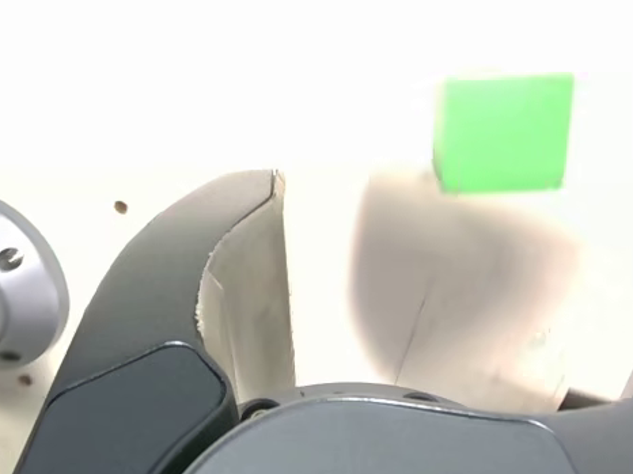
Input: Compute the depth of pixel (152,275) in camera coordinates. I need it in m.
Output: About 0.085 metres.
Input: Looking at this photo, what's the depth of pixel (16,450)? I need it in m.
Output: About 0.328 metres.
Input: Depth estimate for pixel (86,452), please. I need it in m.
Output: About 0.061 metres.
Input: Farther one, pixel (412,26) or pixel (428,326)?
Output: Pixel (428,326).
